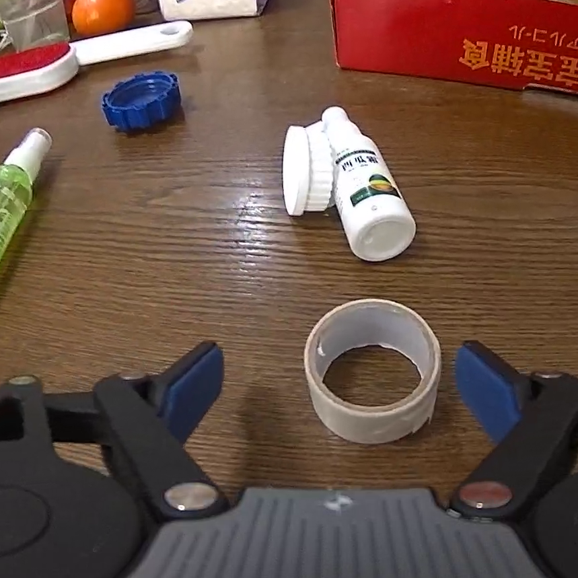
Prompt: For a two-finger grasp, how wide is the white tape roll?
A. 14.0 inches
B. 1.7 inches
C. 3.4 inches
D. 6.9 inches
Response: B

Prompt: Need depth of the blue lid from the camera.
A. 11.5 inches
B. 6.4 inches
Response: A

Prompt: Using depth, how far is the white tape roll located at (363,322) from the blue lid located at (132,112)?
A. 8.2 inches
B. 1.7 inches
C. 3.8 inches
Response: A

